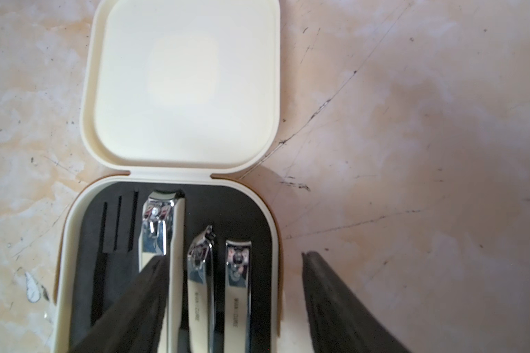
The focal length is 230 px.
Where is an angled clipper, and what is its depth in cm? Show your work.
Location: (199, 262)
Endpoints: (187, 289), (213, 289)
Apparent size = 213 - 187 = 26 px
Actual size ≈ 1.2 cm
Distance = focal length * actual size / apparent size = 230 * 1.2 / 26 = 10.6 cm
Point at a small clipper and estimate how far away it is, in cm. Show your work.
Location: (238, 262)
Endpoints: (225, 296), (249, 296)
Apparent size = 249 - 225 = 24 px
Actual size ≈ 1.1 cm
Distance = focal length * actual size / apparent size = 230 * 1.1 / 24 = 10.5 cm
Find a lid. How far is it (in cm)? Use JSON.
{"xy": [185, 75], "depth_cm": 13.8}
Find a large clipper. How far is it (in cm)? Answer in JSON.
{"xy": [155, 226], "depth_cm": 10.9}
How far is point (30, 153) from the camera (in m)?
0.144
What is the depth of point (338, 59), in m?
0.135
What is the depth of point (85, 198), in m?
0.120
